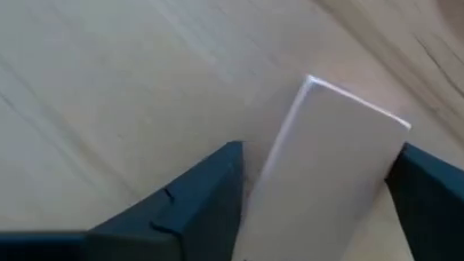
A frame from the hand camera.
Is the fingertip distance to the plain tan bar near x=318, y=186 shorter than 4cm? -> yes
